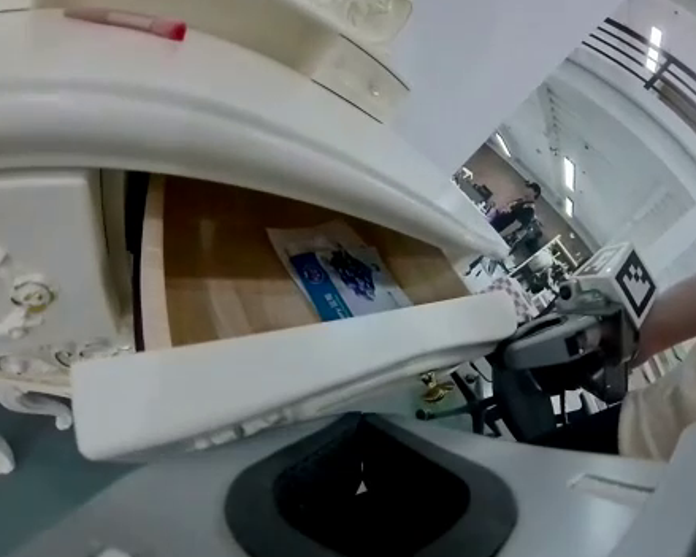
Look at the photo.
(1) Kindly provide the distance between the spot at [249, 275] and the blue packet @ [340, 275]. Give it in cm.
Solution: Approx. 10cm.
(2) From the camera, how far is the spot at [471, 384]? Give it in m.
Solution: Approx. 1.31m.
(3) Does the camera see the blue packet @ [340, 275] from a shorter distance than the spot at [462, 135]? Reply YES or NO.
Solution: YES.
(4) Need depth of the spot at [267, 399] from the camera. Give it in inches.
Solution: Approx. 4in.
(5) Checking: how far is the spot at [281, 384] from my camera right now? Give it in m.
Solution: Approx. 0.10m.
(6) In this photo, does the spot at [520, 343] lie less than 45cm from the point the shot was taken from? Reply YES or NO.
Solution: YES.
